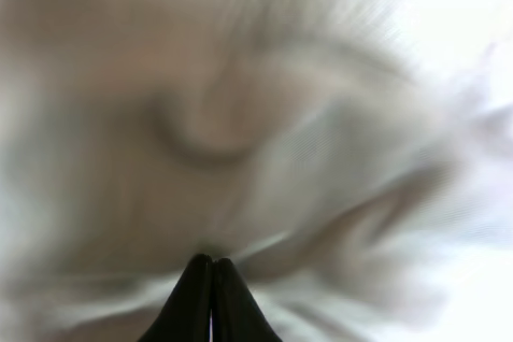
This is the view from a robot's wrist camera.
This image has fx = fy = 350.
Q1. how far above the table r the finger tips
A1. 1.8 centimeters

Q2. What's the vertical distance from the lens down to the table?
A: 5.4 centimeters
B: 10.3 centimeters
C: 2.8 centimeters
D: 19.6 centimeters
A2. B

